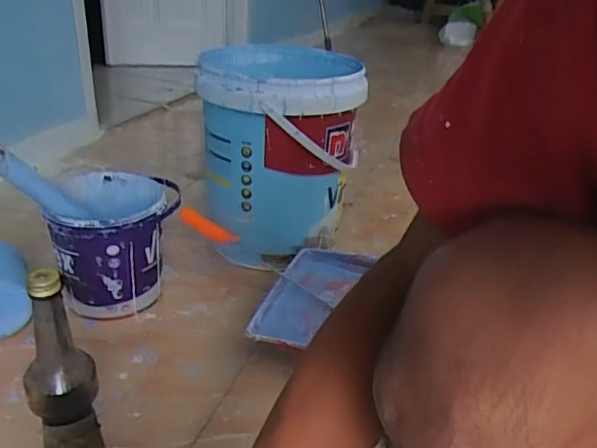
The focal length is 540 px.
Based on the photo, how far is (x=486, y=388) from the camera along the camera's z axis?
20.4cm

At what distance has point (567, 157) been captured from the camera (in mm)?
233

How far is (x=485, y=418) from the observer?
205mm

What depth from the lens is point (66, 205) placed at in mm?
808

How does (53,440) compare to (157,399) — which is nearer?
(53,440)

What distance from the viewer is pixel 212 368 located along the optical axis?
0.800m

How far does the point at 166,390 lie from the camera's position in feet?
2.470

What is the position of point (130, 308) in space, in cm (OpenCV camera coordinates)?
(-27.9, 13.9, 89.8)

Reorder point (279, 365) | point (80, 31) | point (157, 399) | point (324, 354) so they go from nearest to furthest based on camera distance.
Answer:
point (324, 354) → point (157, 399) → point (279, 365) → point (80, 31)

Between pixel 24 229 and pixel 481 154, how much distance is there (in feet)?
3.548

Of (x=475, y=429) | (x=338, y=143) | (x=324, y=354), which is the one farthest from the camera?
(x=338, y=143)

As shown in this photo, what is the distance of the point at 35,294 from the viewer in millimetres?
488

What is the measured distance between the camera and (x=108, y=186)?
97.7 centimetres

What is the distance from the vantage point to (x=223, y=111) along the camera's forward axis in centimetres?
93.7

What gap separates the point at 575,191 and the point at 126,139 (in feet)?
5.495

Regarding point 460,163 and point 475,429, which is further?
point 460,163

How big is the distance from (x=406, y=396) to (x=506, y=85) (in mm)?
144

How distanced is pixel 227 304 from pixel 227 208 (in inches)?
7.11

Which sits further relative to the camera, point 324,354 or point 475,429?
point 324,354

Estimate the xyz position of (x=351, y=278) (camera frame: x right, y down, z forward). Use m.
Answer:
(0.094, 0.096, 0.965)

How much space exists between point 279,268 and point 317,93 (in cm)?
33.3

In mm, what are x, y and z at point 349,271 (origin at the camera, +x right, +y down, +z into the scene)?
(92, 86, 974)

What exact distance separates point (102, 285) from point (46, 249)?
253 mm
